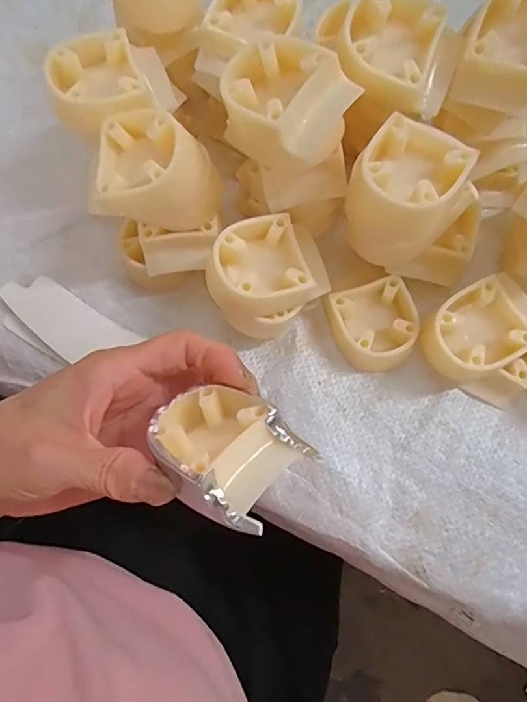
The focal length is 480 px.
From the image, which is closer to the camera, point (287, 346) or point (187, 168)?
point (187, 168)

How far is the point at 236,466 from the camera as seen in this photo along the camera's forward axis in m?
0.184

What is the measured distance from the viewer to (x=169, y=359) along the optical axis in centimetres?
21.2

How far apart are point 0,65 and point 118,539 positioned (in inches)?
13.97

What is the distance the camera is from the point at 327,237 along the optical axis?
1.023 feet

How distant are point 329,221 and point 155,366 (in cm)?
15.6

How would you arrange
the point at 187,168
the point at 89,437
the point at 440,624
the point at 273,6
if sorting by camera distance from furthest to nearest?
the point at 440,624, the point at 273,6, the point at 187,168, the point at 89,437

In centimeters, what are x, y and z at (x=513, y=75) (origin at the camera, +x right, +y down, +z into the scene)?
(12.3, -13.5, 23.4)

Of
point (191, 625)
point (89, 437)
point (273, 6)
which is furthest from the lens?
point (191, 625)

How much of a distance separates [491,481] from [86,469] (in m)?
0.216

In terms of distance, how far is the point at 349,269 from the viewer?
0.991ft

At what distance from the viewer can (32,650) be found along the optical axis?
219mm

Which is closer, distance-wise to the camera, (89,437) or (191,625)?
(89,437)

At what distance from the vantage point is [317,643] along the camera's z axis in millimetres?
397

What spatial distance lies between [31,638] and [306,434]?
167mm

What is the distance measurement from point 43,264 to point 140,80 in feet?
0.423

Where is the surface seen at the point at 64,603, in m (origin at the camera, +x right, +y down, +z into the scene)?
(-0.101, 0.128, 0.241)

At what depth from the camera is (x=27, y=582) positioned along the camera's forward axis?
0.245 meters

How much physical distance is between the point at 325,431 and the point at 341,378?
34mm

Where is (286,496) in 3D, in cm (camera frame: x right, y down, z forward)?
(1.3, 8.4, 27.3)

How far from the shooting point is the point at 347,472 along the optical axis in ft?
0.886

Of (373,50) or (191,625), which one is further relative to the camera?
(191,625)

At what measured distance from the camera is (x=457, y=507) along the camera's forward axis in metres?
0.266
